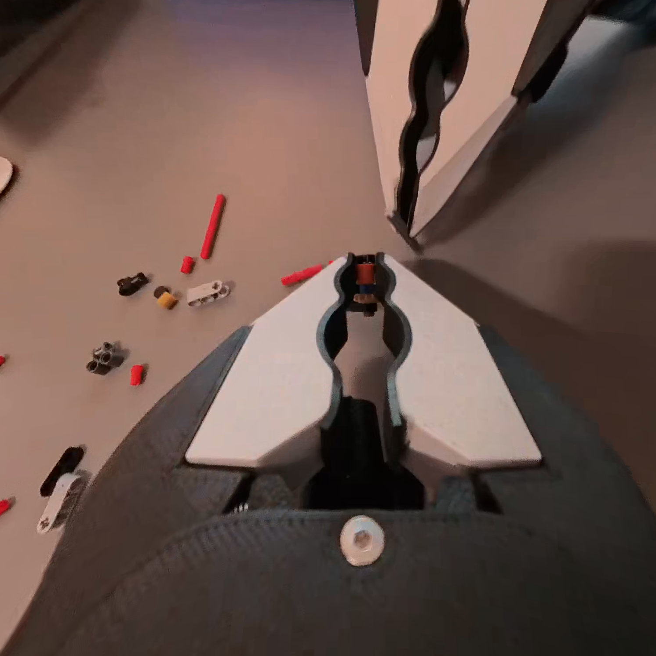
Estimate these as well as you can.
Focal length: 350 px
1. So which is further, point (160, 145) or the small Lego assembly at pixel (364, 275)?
Farther: point (160, 145)
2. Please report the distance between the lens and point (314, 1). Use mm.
Close to 290 mm.
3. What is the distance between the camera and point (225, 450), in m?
0.070 m from the camera.
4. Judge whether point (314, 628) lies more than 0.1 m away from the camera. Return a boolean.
false
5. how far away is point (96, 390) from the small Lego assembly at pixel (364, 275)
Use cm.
Looks like 16.5 cm.
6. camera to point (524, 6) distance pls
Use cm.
It's 10.1 cm away.
